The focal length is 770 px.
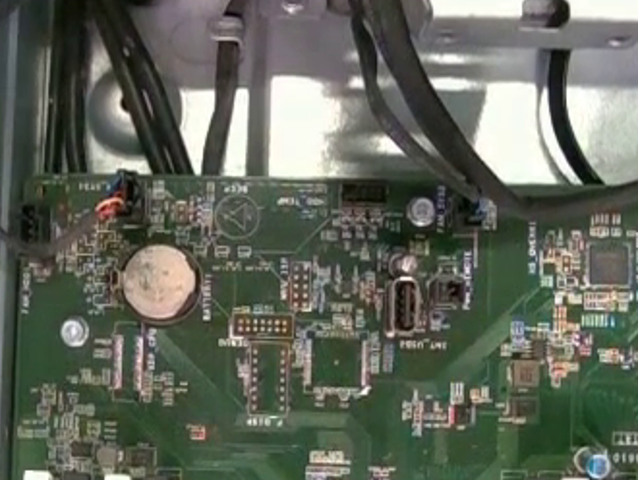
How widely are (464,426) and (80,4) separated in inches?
6.55

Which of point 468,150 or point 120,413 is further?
point 120,413

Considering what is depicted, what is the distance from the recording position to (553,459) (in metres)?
0.206

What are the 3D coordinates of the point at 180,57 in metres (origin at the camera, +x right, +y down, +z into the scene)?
(-0.042, -0.055, 0.238)

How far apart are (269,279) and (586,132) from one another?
0.340 ft

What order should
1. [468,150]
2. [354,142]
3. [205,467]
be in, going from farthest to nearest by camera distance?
[354,142]
[205,467]
[468,150]

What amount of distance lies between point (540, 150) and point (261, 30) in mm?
90

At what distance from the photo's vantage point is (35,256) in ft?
0.641

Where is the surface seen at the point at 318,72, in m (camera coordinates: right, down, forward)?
(-0.001, -0.049, 0.235)

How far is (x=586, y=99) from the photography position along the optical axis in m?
0.236

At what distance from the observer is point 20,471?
0.656 feet

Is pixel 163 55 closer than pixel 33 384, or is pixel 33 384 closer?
pixel 33 384

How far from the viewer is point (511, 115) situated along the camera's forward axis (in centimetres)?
23.4

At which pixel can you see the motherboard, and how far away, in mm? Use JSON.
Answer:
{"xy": [319, 372], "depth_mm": 207}

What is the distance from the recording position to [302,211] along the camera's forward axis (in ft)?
0.703

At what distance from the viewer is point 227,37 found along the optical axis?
0.763ft

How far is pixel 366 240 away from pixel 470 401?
52 millimetres

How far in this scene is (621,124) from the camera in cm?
23.5
